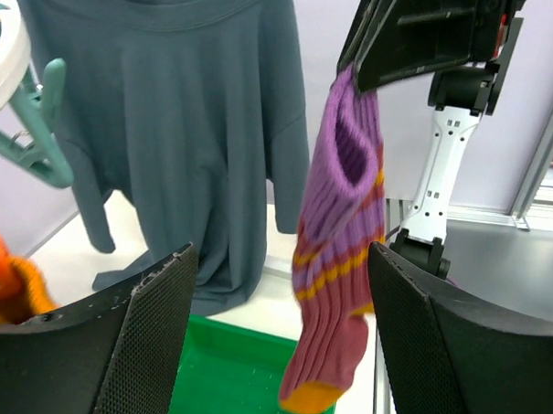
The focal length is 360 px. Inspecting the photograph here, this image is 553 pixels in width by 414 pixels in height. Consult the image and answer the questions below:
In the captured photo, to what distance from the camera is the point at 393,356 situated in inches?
4.48

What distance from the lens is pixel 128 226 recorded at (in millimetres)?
816

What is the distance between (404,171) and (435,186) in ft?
1.024

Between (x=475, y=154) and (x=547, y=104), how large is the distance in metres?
0.151

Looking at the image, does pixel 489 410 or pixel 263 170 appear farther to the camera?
pixel 263 170

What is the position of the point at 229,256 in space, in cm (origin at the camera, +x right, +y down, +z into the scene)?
(-7.4, 7.9, 57.6)

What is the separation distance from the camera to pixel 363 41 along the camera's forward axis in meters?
0.143

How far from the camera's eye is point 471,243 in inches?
28.79

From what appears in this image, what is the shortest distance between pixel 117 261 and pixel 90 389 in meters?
0.718

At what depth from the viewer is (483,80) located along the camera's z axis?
0.469 m

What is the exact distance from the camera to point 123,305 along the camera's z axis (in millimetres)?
85

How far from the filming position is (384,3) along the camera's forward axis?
5.74 inches

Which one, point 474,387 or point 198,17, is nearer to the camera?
point 474,387

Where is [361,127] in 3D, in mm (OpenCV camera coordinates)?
(33, -31, 140)

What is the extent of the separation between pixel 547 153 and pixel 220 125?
660 mm

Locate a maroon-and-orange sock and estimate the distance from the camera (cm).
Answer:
[342,260], 15.6 cm

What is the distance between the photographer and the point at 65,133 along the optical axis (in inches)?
17.77

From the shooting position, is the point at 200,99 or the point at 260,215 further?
the point at 260,215
